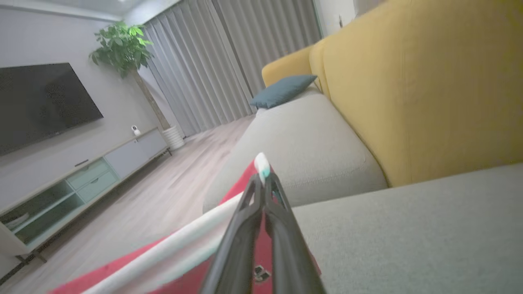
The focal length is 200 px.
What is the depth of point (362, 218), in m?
0.318
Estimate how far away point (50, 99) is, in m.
2.022
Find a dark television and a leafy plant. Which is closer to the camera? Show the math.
Dark television: at (41, 102), depth ≈ 194.4 cm
Leafy plant: at (122, 48), depth ≈ 277.2 cm
Depths: 194.4 < 277.2
Closer: dark television
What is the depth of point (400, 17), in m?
0.347
